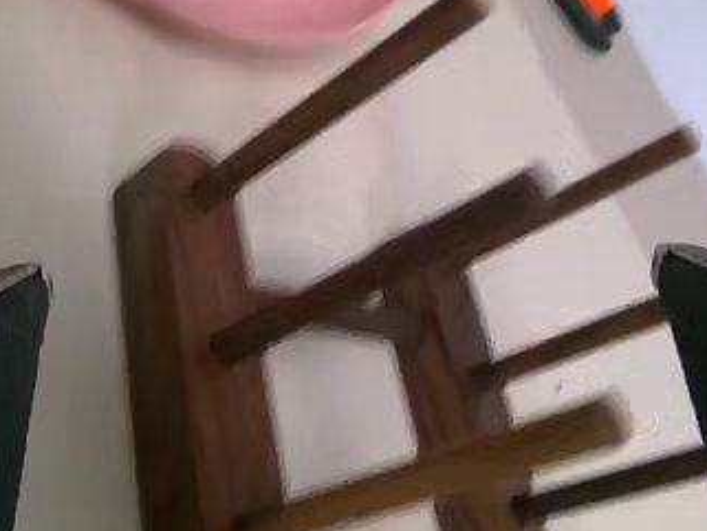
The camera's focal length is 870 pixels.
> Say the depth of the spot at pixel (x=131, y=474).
Around 17.5 centimetres.
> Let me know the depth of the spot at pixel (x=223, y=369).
Estimated at 18.8 centimetres.
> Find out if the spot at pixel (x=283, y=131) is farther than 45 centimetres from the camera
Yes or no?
no
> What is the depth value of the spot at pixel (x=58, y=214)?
Maybe 18.2 centimetres.
